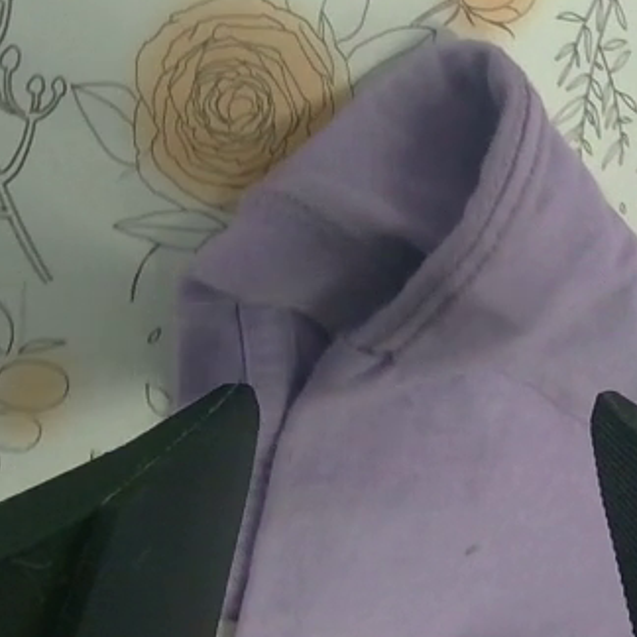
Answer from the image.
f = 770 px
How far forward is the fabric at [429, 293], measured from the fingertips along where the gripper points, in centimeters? 2.1cm
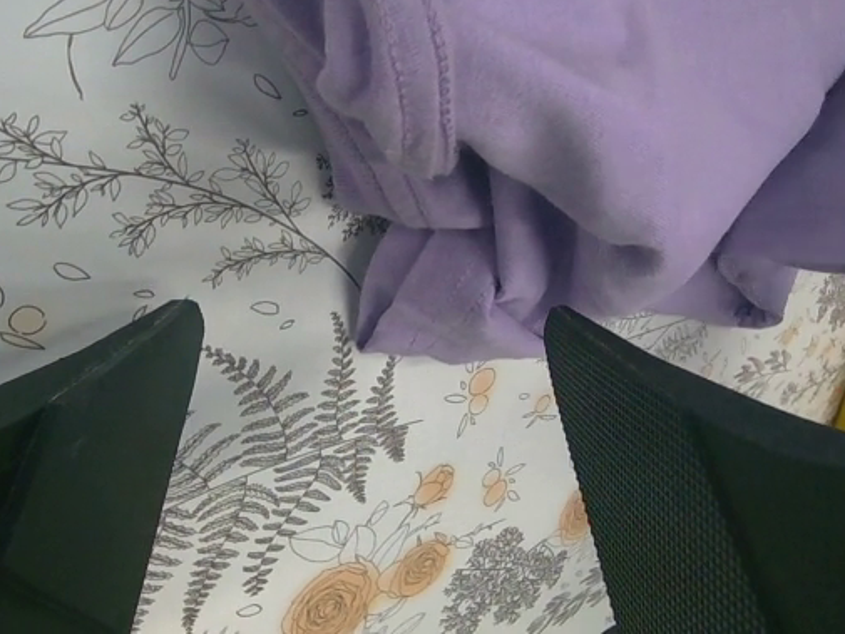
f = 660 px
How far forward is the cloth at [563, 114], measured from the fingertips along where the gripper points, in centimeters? 1.2cm
